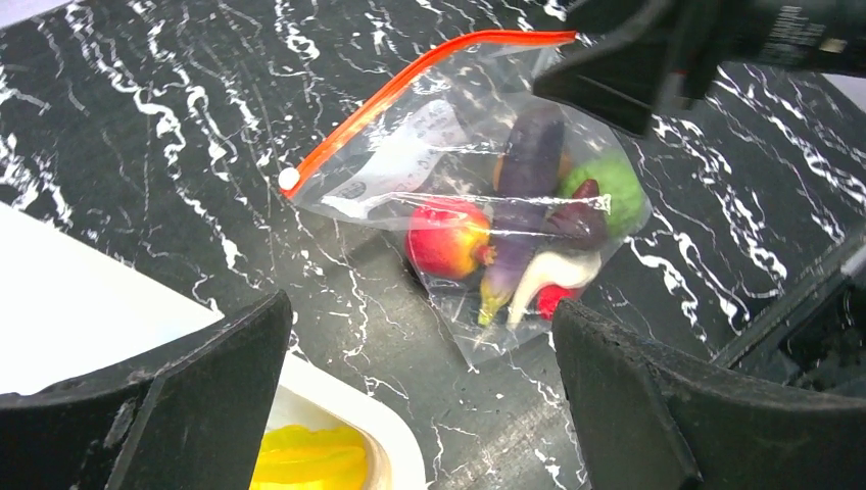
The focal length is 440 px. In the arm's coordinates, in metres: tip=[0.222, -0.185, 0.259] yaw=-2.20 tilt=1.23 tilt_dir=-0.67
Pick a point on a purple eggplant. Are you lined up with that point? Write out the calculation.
Purple eggplant: at (527, 179)
Where the gripper would land if it went straight down: (389, 370)
Error right in the image ~ 0.109 m
Error up in the image ~ 0.151 m
Image right, in the arm's axes = (cos(yaw), sin(yaw)) = (cos(-2.20), sin(-2.20)) = (-0.589, -0.808)
Image up, in the arm's axes = (-sin(yaw), cos(yaw)) = (0.808, -0.589)
Move = error right * image right + error up * image up = 0.109 * (-0.589, -0.808) + 0.151 * (0.808, -0.589) = (0.058, -0.177) m
New position = tip + move = (0.222, -0.185) + (0.058, -0.177) = (0.280, -0.362) m
Length of the move = sqrt(0.058**2 + (-0.177)**2) = 0.186 m
Lined up (within 0.02 m)? 0.186 >= 0.02, so no
